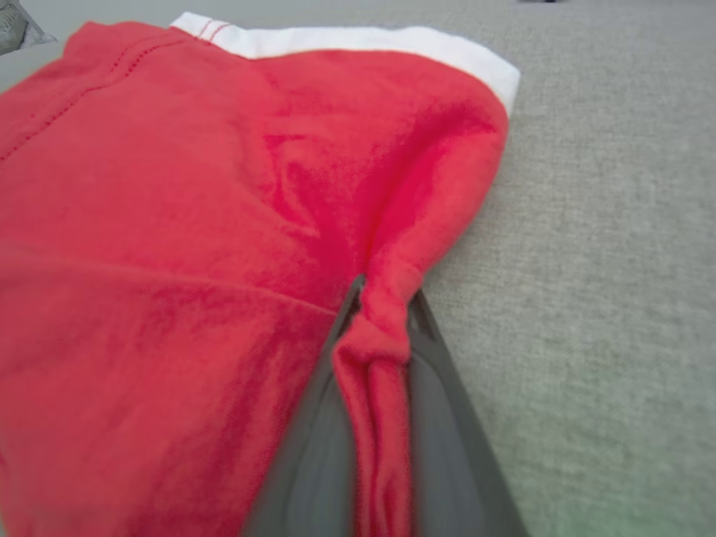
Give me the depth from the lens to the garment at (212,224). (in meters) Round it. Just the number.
0.10
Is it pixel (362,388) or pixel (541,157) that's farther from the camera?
pixel (541,157)
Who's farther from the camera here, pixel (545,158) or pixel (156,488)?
pixel (545,158)
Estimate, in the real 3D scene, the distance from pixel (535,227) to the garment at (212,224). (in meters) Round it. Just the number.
0.09
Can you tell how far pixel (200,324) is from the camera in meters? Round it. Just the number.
0.09
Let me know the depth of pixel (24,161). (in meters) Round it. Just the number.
0.12
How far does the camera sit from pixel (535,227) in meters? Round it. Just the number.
0.10
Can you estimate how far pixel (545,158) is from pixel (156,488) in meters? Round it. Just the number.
0.14
